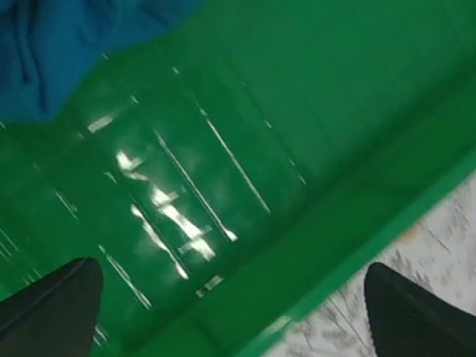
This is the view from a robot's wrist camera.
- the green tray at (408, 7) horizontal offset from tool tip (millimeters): 104 right
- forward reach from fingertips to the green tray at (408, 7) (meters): 0.219
